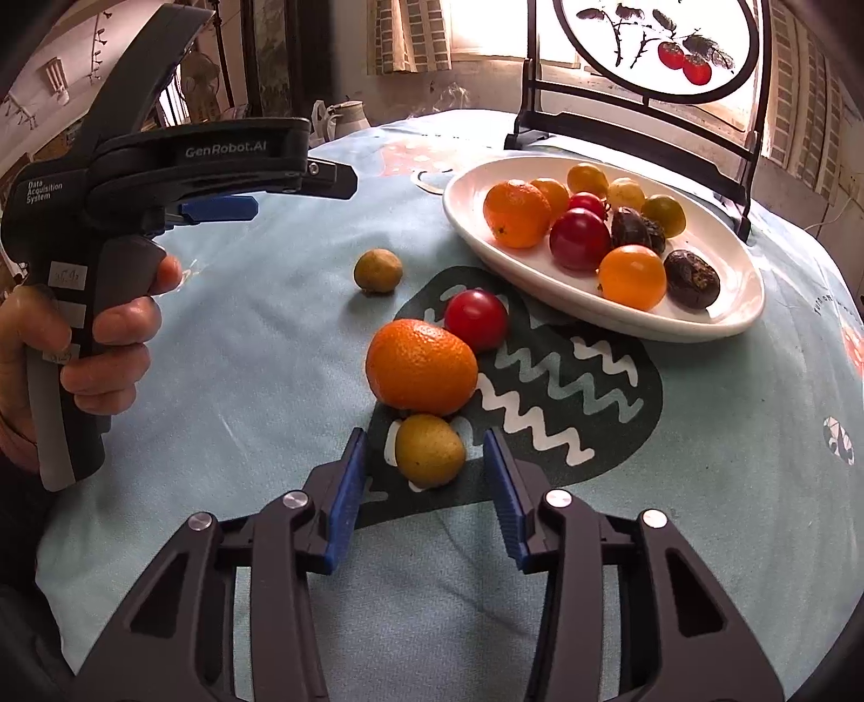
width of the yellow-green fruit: 2.5cm
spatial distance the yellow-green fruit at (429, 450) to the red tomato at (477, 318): 6.6cm
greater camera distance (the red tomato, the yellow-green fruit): The red tomato
